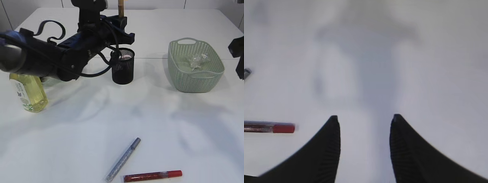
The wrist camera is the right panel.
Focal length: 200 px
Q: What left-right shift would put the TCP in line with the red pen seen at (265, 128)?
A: Roughly 16 cm to the left.
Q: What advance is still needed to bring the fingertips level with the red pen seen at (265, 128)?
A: 17 cm along the approach axis.
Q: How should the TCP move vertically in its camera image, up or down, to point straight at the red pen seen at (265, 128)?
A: Down from the camera's view.
